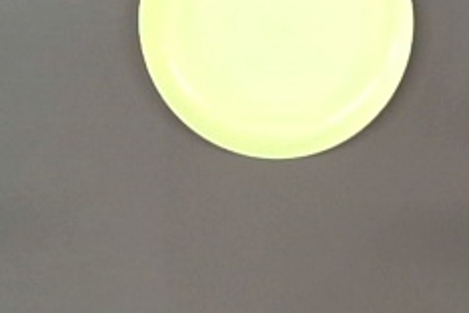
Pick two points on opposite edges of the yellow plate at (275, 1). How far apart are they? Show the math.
Actual size ≈ 18.5 cm
Opposite edges: (139, 21), (411, 21)
Apparent size = 411 - 139 = 272 px
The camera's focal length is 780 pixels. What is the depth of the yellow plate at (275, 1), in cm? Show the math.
Distance = focal length * actual size / apparent size = 780 * 18.5 / 272 = 53.1 cm
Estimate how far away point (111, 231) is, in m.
0.585
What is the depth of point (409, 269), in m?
0.587
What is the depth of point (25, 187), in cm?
57.6
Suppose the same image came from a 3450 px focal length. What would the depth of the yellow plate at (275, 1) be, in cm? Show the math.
Distance = focal length * actual size / apparent size = 3450 * 18.5 / 272 = 234.7 cm
